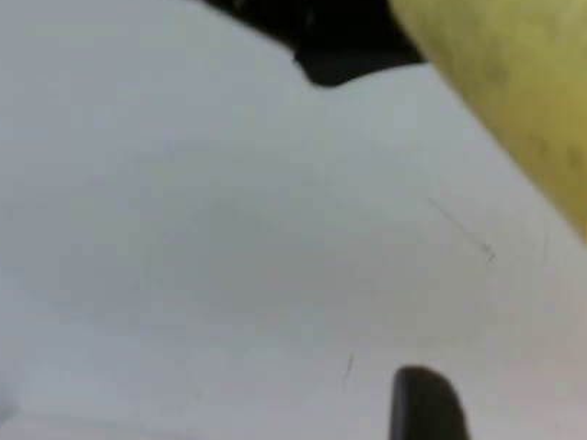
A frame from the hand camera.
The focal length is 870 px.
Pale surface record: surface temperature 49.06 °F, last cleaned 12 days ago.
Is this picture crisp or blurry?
Rather blurry

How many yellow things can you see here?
There is one yellow thing in view.

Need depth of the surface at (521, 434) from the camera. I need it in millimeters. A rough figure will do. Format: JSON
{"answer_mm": 678}

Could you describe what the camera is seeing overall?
Most of the view is a plain, pale grey-white surface with a few thin dark marks on it. A blurry yellow object fills the upper right corner, with a black shape beside it at the top. Another dark, rounded shape pokes in from the bottom edge.

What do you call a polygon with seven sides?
A heptagon

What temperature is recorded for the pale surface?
The pale surface's recorded temperature is 49.06 °F.

